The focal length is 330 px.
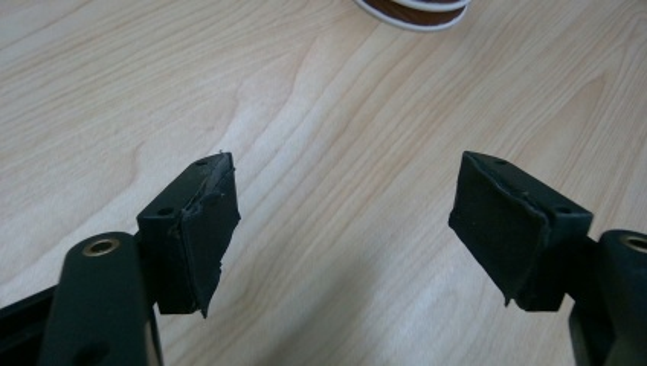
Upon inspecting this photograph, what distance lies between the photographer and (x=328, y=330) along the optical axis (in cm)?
12.0

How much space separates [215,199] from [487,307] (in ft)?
0.38

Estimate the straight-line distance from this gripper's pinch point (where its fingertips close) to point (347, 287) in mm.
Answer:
42

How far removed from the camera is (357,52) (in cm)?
18.7

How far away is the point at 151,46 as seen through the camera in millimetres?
164

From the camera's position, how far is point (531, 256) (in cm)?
7.1

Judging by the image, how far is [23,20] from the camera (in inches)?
6.19

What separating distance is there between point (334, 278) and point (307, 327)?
0.02 meters

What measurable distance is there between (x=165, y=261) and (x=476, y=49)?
21.5 cm

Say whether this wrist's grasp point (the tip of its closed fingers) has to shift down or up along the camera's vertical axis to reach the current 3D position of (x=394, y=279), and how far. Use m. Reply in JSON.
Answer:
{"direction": "down", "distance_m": 0.037}

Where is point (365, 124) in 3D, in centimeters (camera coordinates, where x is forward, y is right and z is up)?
(16.5, 2.1, 2.9)

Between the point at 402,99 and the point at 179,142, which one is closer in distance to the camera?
the point at 179,142

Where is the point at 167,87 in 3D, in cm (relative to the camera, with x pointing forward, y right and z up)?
(15.4, -7.3, 4.5)

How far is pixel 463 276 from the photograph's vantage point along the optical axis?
0.452ft

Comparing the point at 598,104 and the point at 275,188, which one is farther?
the point at 598,104

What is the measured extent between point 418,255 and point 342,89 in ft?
0.30

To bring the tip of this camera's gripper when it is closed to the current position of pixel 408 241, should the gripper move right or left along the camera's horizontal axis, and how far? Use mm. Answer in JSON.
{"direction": "right", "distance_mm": 26}

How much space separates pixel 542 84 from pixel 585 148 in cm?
4.7

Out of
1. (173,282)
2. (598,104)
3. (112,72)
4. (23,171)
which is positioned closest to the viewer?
(173,282)

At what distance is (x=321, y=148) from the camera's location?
154 mm

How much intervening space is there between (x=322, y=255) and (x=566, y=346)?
4.11 inches

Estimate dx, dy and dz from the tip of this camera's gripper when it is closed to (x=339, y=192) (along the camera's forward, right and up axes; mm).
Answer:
(34, -3, -2)

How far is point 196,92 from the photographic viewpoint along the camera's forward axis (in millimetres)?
156

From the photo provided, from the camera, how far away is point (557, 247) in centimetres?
6.9

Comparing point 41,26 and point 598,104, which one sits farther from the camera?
point 598,104

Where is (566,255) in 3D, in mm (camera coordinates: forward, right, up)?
(69, 51, -15)

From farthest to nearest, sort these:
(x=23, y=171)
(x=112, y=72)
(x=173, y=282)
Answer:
(x=112, y=72)
(x=23, y=171)
(x=173, y=282)
